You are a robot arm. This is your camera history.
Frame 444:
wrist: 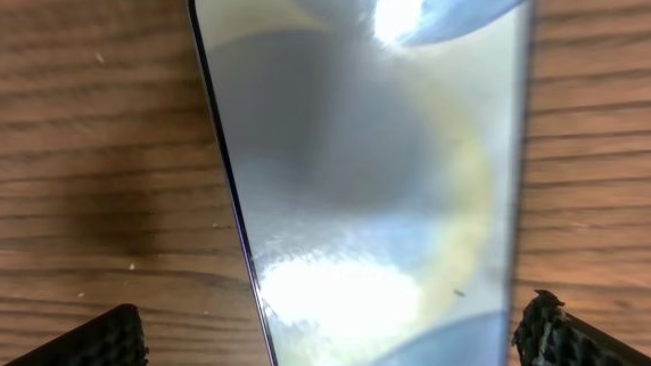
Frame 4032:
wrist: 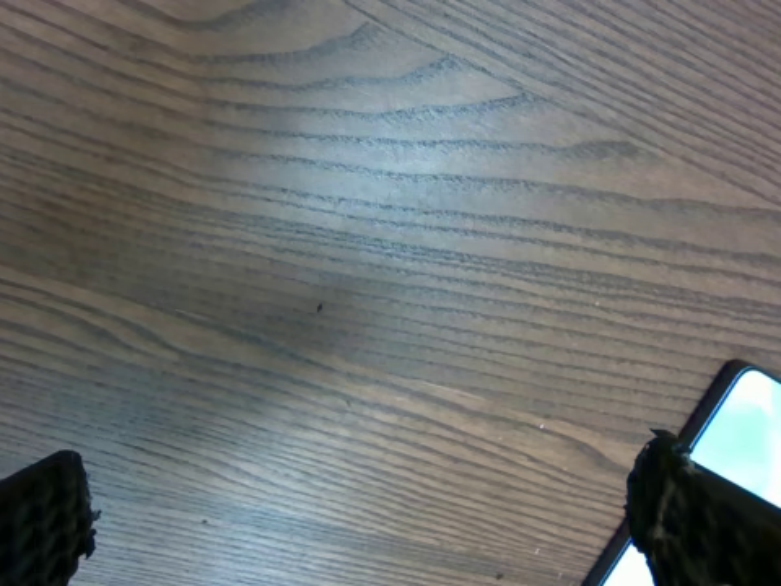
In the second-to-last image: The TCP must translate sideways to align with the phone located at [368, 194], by 1.3 centimeters right.
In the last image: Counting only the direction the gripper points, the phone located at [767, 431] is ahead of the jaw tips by 12.0 centimeters.
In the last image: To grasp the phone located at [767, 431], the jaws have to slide right.
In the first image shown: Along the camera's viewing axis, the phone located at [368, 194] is 10.4 centimeters out.
